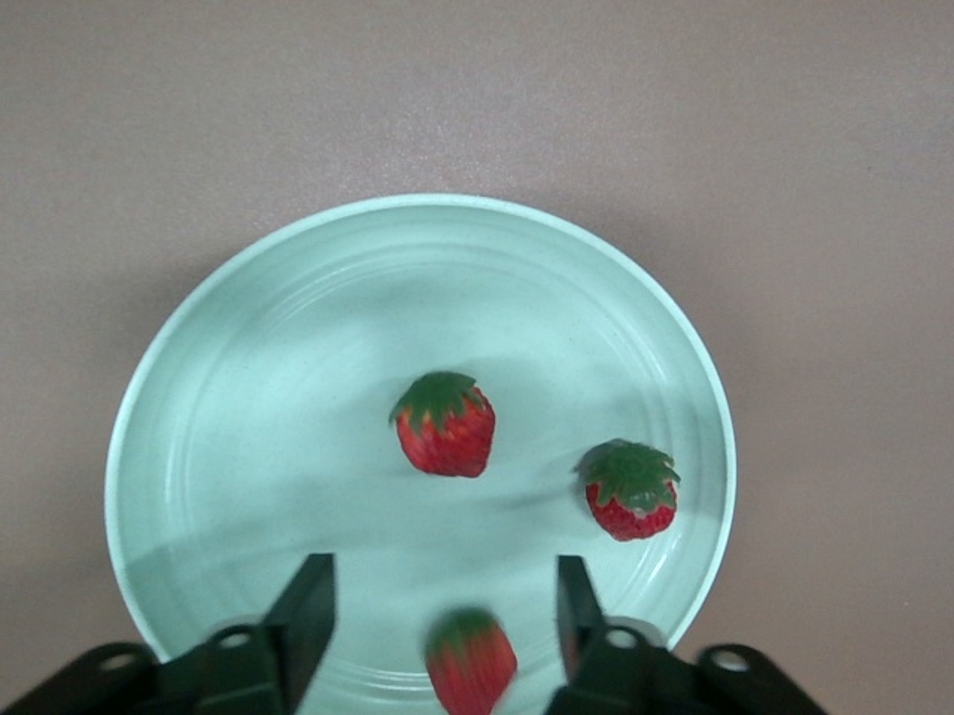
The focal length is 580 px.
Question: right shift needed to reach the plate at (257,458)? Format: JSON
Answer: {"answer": false}

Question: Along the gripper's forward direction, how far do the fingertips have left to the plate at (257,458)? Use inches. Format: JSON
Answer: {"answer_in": 0.9}

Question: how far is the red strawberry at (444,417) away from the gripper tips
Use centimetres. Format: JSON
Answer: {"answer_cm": 4.7}

